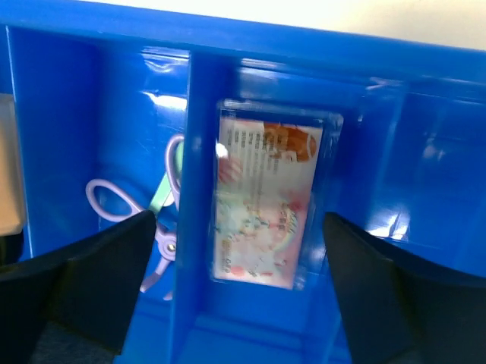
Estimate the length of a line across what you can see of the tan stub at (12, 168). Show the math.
Real size ≈ 6.9 cm
Edges: (12, 97), (12, 233)
Size in pixels = 233 − 97 = 136 px
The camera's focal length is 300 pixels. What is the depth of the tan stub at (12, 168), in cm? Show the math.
Distance from the camera = focal length × real size ÷ size in pixels = 300 × 6.9 ÷ 136 = 15.2 cm
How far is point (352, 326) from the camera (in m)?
0.108
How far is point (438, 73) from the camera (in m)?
0.089
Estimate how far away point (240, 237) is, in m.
0.183
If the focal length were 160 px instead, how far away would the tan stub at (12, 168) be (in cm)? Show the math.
Distance from the camera = focal length × real size ÷ size in pixels = 160 × 6.9 ÷ 136 = 8.1 cm
